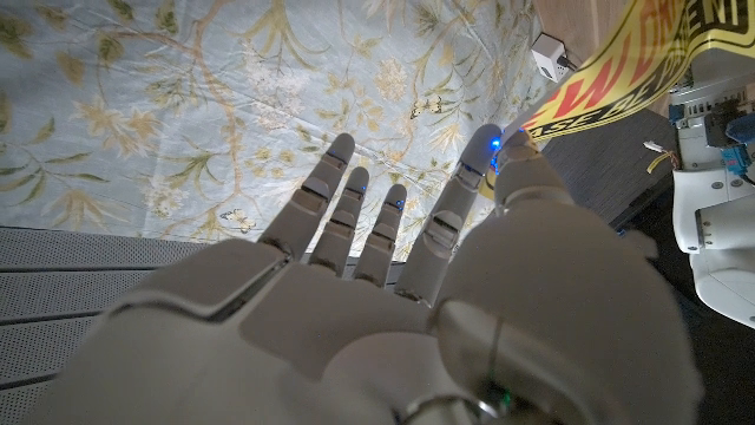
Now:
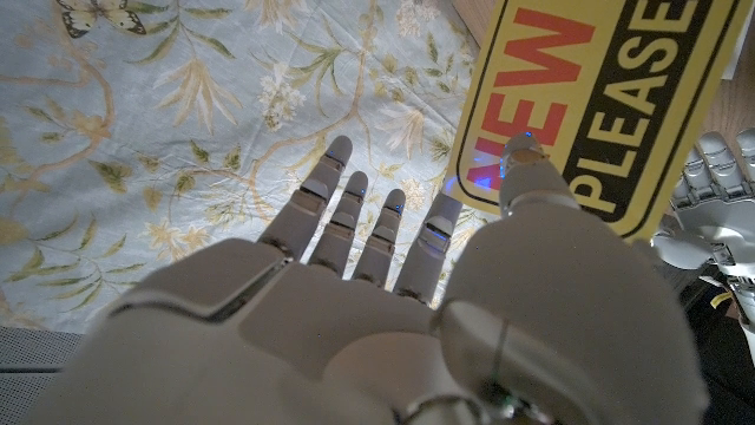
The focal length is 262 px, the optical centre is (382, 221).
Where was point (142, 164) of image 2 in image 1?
[41, 17]
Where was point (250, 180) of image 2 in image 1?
[195, 49]
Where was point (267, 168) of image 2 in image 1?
[213, 33]
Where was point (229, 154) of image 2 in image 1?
[160, 9]
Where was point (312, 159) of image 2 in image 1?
[271, 27]
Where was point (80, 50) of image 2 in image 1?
out of view
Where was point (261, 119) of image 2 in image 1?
out of view
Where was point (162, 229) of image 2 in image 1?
[98, 111]
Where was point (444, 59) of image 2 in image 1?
out of view
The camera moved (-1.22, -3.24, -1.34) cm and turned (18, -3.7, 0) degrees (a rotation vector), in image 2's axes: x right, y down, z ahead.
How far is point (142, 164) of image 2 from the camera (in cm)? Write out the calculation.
Same point in image 1: (41, 17)
Lens distortion: small, but non-square pixels can throw off triangulation
Depth by eye ≈ 42.2 cm
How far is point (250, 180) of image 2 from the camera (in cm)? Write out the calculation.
Same point in image 1: (195, 49)
Lens distortion: small, but non-square pixels can throw off triangulation
Depth by eye ≈ 48.4 cm
